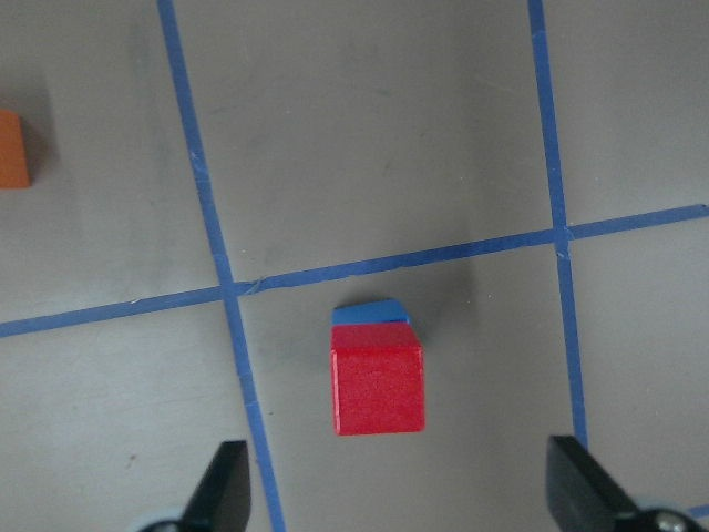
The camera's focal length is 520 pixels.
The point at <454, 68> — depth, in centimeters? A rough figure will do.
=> Approximately 34 centimeters
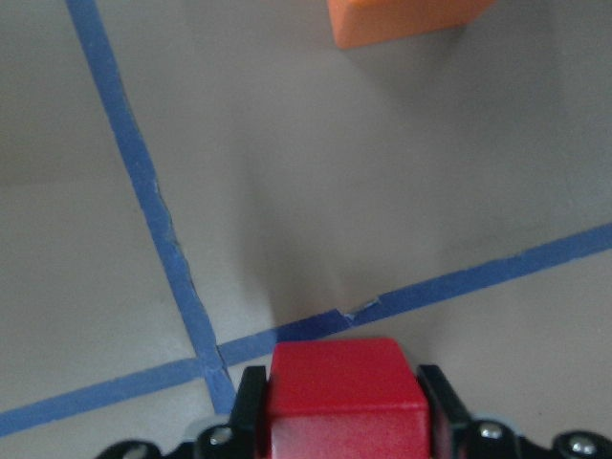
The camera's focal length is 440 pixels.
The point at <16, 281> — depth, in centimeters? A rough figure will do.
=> Approximately 17 centimeters
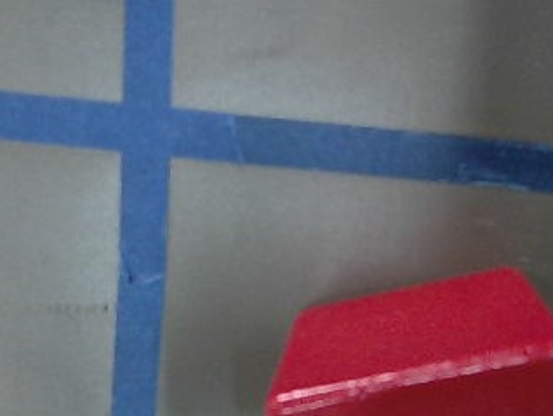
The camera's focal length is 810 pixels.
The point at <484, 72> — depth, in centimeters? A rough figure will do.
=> Approximately 16 centimeters
